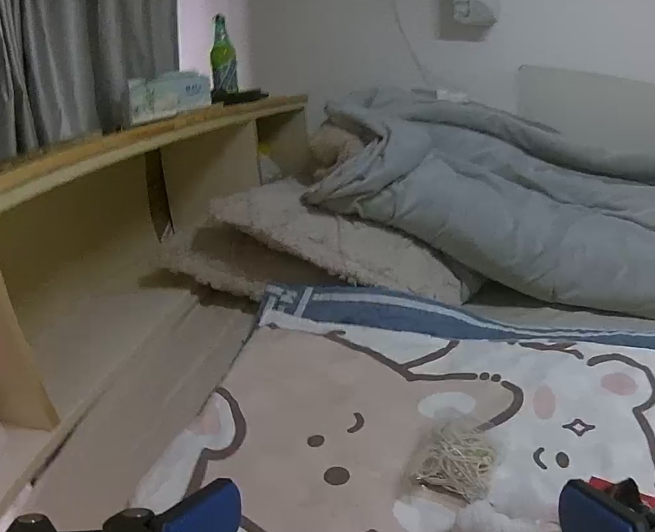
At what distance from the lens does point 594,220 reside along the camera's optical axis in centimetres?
78.1

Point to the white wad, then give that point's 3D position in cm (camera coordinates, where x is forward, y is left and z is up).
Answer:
(491,525), at (32.9, -12.9, -20.5)

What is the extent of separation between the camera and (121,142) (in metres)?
0.613

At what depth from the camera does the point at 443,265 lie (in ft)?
2.507

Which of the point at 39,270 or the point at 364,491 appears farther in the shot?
the point at 39,270

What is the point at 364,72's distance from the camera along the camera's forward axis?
4.154 feet

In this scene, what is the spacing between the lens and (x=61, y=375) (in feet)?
1.965

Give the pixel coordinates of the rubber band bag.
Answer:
(455,458)

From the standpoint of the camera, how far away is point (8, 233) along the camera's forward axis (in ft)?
2.228

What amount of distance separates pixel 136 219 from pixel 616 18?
1.305 m

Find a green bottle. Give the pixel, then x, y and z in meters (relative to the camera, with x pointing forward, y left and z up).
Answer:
[222, 57], at (1.217, 0.295, 0.576)

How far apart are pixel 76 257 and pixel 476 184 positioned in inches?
29.31

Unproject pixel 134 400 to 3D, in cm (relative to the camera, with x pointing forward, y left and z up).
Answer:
(55.6, 24.6, -15.5)

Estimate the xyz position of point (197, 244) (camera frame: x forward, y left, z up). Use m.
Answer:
(0.806, 0.221, 0.043)

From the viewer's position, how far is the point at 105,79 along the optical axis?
37.74 inches

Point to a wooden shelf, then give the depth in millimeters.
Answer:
(77, 209), 853 millimeters

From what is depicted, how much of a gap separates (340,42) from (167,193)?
0.610m

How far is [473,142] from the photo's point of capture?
2.973ft

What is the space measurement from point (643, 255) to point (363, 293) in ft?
1.617

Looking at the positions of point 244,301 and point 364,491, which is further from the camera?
point 244,301
